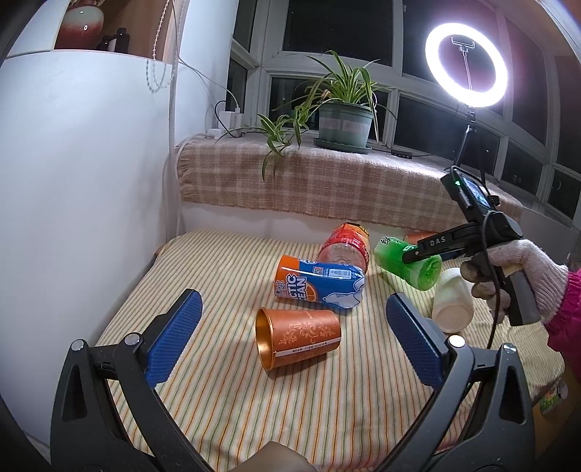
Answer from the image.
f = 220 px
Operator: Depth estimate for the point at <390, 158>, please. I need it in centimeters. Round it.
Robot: approx. 51cm
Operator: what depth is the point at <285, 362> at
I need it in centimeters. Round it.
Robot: approx. 20cm
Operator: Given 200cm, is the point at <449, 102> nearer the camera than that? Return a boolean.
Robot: true
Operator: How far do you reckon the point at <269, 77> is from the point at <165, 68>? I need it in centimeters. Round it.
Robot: approx. 81cm
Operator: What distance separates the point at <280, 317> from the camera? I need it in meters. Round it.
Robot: approx. 0.21m
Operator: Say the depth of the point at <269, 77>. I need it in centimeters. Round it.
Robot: approx. 96cm
